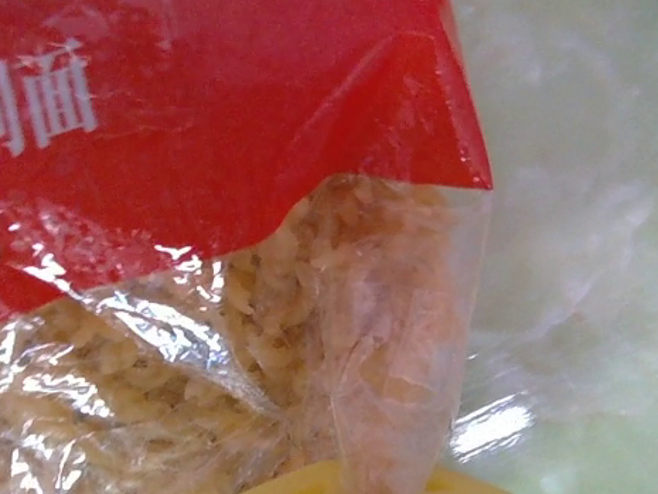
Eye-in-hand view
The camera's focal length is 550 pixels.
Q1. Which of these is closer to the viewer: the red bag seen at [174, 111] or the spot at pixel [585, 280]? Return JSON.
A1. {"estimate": "red bag seen at [174, 111]"}

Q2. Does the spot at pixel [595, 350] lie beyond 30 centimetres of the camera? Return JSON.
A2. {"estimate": false}

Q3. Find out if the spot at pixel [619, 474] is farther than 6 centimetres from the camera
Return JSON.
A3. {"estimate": true}

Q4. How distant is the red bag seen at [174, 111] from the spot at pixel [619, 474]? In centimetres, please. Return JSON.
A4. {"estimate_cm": 15.1}

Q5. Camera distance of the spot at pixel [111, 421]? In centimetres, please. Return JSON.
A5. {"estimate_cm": 13.1}

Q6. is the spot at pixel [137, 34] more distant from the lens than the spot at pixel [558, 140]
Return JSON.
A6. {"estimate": false}

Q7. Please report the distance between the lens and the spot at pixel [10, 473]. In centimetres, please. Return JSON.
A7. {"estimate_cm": 13.3}

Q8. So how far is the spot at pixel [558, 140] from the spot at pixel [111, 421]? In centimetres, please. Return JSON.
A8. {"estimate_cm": 12.9}

